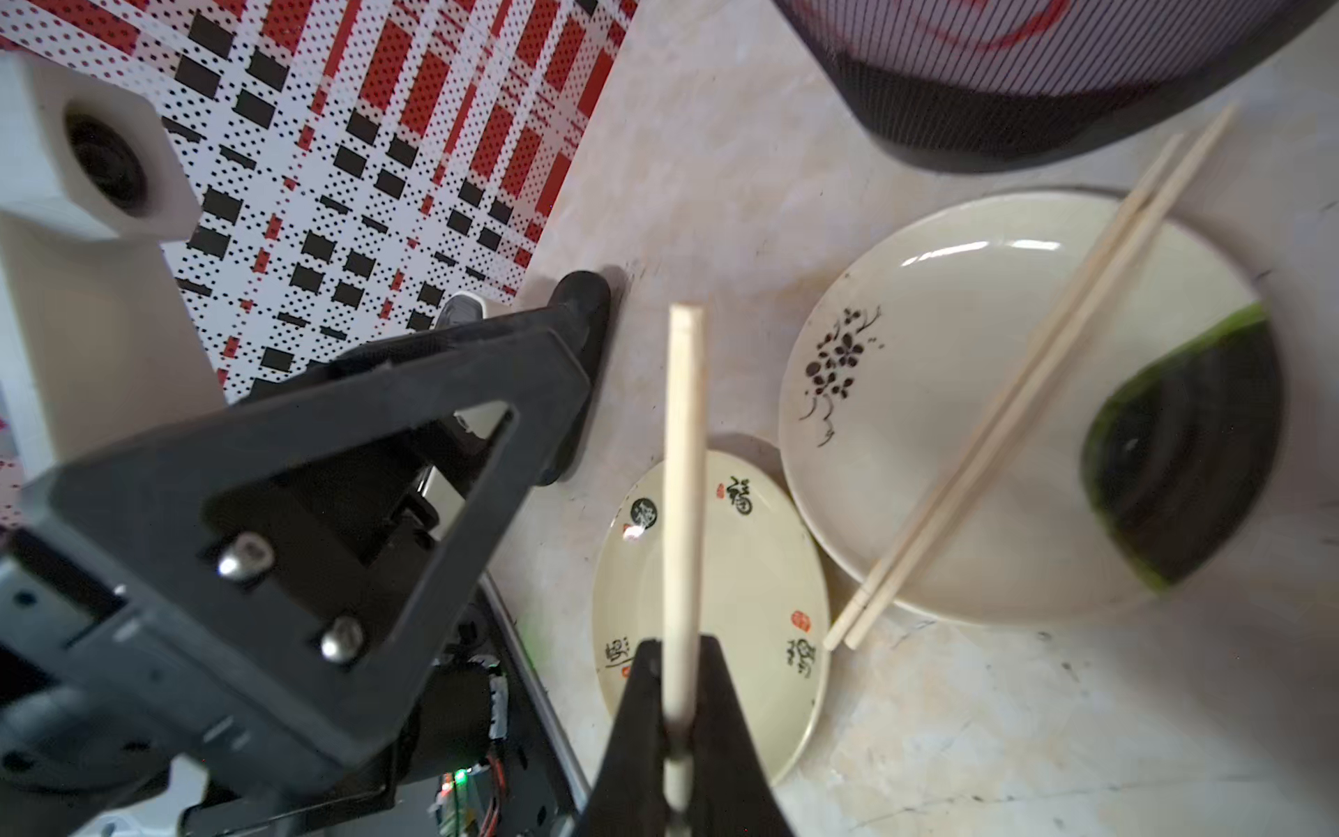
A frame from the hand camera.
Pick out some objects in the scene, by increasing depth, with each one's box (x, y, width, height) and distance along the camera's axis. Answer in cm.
- black mesh basket: [776, 0, 559, 172]; 18.3 cm
- white round plate: [779, 191, 478, 433]; 21.0 cm
- white round plate: [592, 451, 238, 333]; 22.5 cm
- red checkered cloth: [0, 0, 637, 400]; 43.7 cm

